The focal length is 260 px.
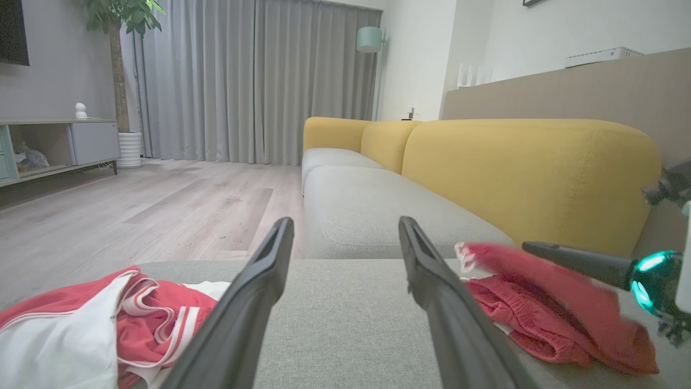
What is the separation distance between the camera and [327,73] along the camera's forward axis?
11.377 ft

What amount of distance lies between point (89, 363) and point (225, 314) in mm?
234

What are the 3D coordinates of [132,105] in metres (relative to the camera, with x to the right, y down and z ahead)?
(-2.571, -1.215, 3.088)

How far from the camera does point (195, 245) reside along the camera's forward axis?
4.086ft

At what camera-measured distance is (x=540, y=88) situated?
42.00 inches

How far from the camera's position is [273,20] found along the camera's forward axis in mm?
3180

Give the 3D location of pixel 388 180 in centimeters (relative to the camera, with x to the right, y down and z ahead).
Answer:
(20.6, -12.4, 126.5)

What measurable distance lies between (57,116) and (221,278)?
2905 mm

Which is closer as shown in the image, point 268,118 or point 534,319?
point 534,319

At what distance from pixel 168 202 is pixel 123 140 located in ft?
4.604

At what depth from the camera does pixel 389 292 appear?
0.362 metres

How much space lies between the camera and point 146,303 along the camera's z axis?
0.868 feet

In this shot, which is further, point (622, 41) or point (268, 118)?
point (268, 118)

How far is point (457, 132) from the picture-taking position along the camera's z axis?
3.736 feet

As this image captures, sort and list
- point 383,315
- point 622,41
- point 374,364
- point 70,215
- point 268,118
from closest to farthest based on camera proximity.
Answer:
point 374,364
point 383,315
point 622,41
point 70,215
point 268,118

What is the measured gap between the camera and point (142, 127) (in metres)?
3.250

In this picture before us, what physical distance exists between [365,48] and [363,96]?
2.315 ft

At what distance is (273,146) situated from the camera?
3.604 meters

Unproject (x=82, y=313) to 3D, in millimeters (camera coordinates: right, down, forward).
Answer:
(-225, 92, 214)

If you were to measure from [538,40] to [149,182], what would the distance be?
2.957 metres

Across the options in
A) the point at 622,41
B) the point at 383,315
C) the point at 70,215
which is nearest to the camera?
the point at 383,315

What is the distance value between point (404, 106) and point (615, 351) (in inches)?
101.17
